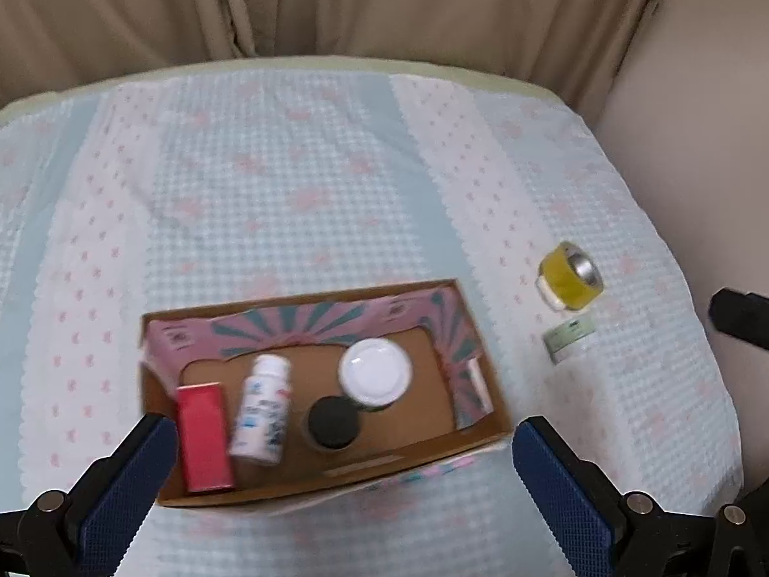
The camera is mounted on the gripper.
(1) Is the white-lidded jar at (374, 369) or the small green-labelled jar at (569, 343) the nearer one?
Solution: the white-lidded jar
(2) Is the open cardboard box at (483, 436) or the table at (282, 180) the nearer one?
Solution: the open cardboard box
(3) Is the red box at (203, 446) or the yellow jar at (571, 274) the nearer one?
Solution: the red box
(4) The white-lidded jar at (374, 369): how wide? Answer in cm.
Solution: around 7.5 centimeters
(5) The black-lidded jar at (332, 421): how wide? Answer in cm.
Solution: around 5.5 centimeters
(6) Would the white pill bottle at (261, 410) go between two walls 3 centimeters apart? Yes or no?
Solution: no
